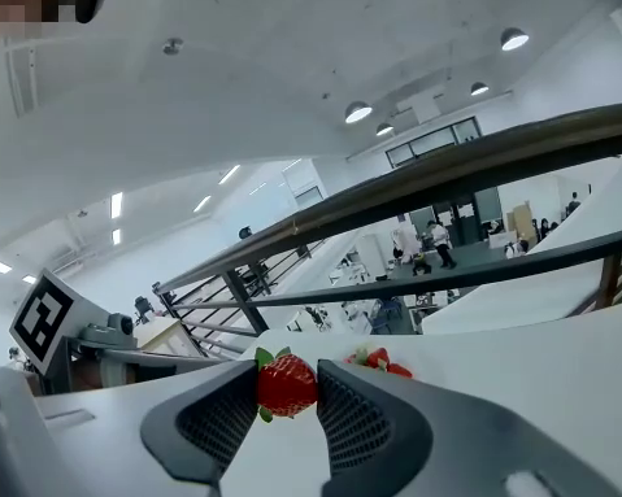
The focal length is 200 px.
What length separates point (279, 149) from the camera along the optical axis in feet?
12.299

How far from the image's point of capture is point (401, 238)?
7486mm

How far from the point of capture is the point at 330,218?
1.388ft

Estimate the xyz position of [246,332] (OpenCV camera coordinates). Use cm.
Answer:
(-33.3, 43.7, 92.2)

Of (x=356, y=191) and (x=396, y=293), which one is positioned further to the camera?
(x=396, y=293)

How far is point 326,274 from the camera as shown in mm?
4002

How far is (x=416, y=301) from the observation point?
4.455 m

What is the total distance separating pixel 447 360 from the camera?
0.732ft

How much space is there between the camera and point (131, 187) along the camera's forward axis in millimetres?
1764

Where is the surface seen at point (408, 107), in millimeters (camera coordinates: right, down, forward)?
(2836, -4067, 4800)

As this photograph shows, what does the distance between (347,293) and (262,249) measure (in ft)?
0.895

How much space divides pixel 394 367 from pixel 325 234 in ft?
1.016

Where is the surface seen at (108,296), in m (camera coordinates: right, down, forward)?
(-6.641, 1.454, 4.389)

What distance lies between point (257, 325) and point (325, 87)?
14.794 ft

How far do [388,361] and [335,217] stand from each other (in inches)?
11.36

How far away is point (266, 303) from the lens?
72.0cm

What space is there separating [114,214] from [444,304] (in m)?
7.475

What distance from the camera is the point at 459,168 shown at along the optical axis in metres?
0.269

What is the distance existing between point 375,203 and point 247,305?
2.195ft
